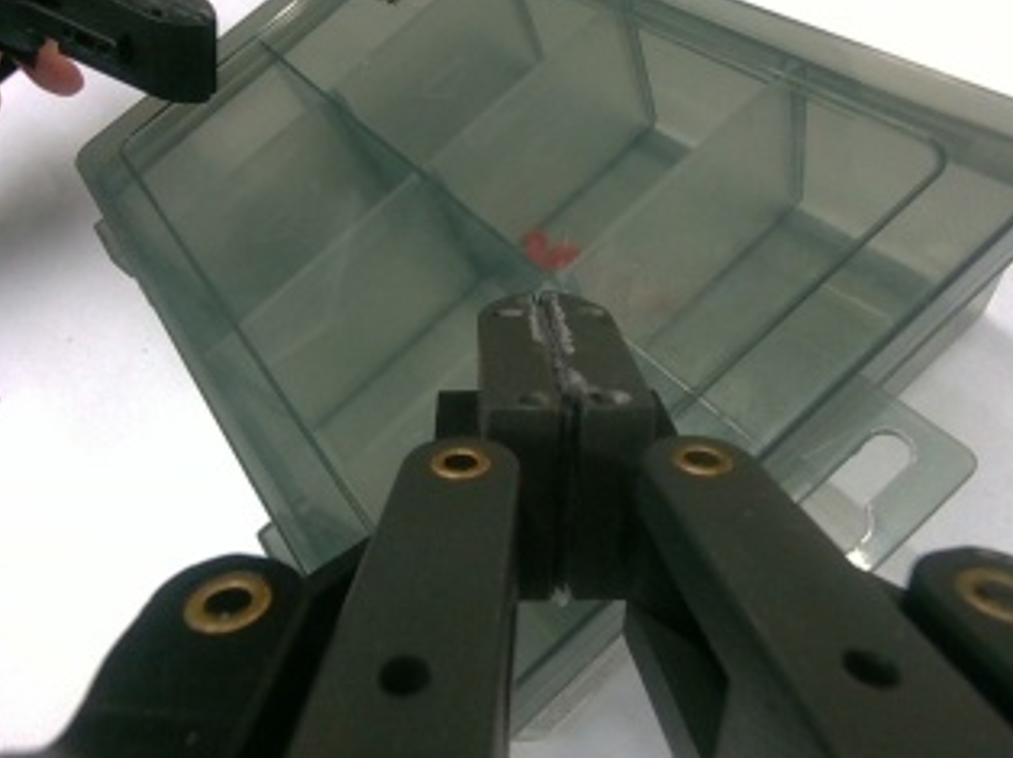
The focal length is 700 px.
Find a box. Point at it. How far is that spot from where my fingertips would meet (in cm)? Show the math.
Where the fingertips would meet: pixel (541, 411), depth: about 11.2 cm
Box: pixel (630, 146), depth: about 19.2 cm
Forward = object depth - fingertip depth = 19.2 - 11.2 = 8.0 cm
Right of the fingertips: about 3.1 cm
Down from the fingertips: about -6.8 cm
Total distance = sqrt(forward^2 + right^2 + down^2) = sqrt(8.0^2 + 3.1^2 + (-6.8)^2) = 10.9 cm
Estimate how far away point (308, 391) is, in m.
0.18
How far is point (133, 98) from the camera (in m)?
0.31
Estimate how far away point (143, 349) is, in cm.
22.9
